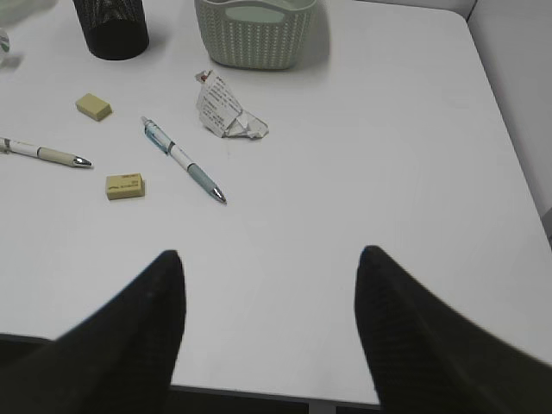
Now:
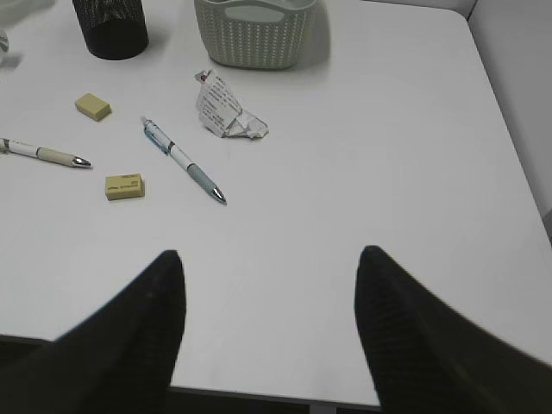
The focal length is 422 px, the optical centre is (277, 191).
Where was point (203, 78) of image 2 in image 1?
[203, 78]
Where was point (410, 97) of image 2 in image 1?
[410, 98]
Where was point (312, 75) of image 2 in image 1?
[312, 75]
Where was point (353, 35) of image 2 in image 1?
[353, 36]
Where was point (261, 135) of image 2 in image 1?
[261, 135]
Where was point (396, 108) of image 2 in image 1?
[396, 108]
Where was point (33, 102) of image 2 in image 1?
[33, 102]
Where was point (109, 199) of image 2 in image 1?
[110, 199]
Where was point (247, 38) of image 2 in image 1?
[248, 38]
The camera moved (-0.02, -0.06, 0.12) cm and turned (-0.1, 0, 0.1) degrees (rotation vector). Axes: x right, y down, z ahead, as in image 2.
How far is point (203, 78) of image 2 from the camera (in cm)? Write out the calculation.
Same point in image 1: (203, 78)
Lens distortion: small
Corrected for the turn = (203, 78) rotated by (0.1, 0, -0.1) degrees = (203, 77)
Shift in y = 77 - 78 = -1 px, too small to triangulate
Estimated depth ≈ 46.5 cm
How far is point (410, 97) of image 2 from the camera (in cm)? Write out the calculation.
Same point in image 1: (410, 98)
Lens distortion: small
Corrected for the turn = (410, 98) rotated by (0.1, 0, -0.1) degrees = (410, 97)
Shift in x = 410 - 410 = 0 px, too small to triangulate
Estimated depth ≈ 52.1 cm
